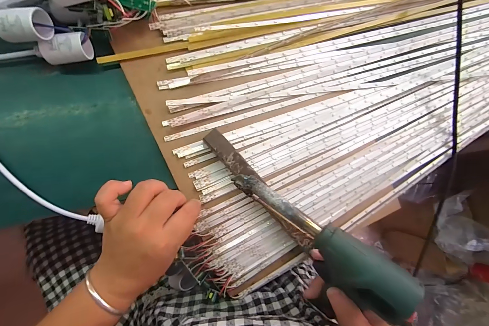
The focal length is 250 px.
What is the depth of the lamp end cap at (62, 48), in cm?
26.6
